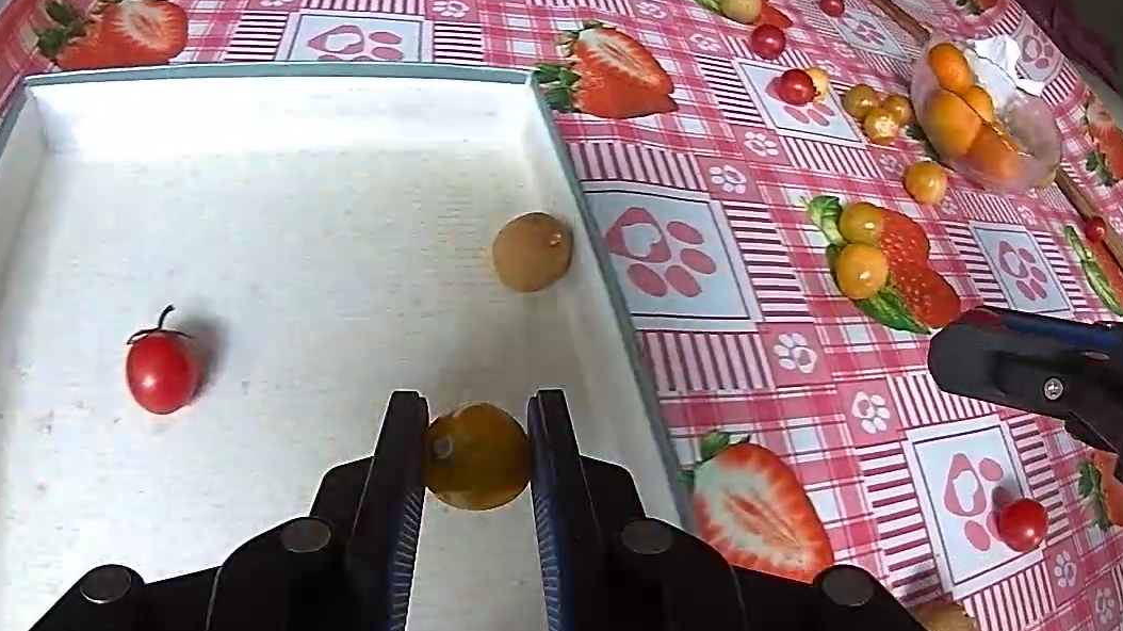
To grasp the tan longan at (x=532, y=253), what opening width is needed, in cm? Roughly is fine.
Answer: 3 cm.
Which is farther out, the white tray at (x=281, y=109) or the red cherry tomato at (x=163, y=371)?
Answer: The white tray.
Of the yellow-orange round fruit at (x=477, y=457) and the tan longan at (x=532, y=253), which has the smaller depth?
Answer: The yellow-orange round fruit.
How far apart, point to point, are the tan longan at (x=532, y=253) and the red cherry tomato at (x=163, y=371), in cm? Roughly is fine.
Answer: 12 cm.
